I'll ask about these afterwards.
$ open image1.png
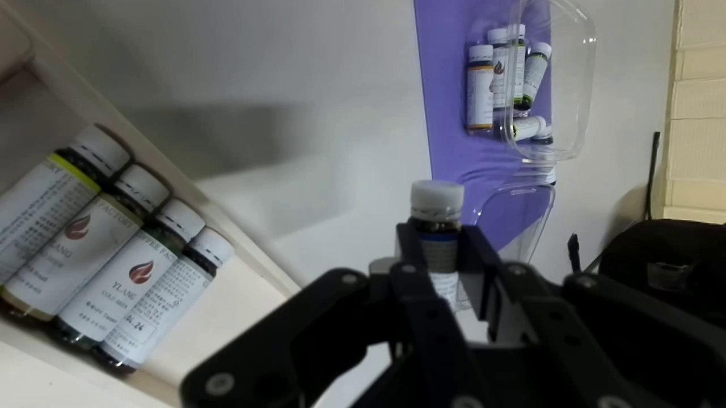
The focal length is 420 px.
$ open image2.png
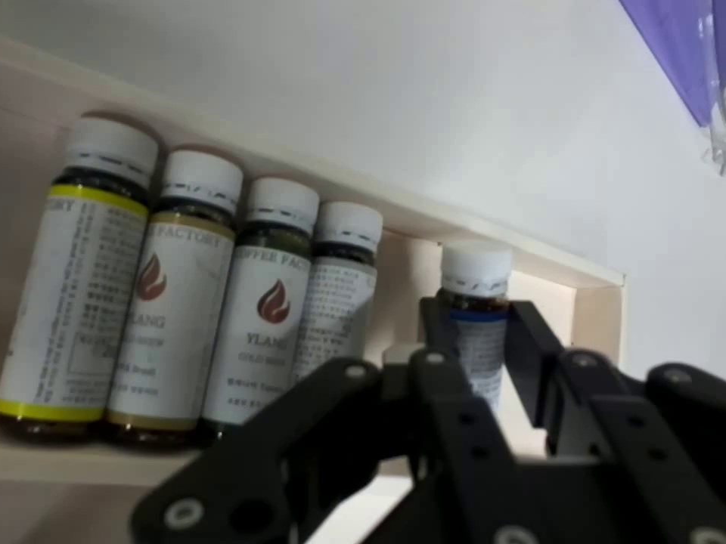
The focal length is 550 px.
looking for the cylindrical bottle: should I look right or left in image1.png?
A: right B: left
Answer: B
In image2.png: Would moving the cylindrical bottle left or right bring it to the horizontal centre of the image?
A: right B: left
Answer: A
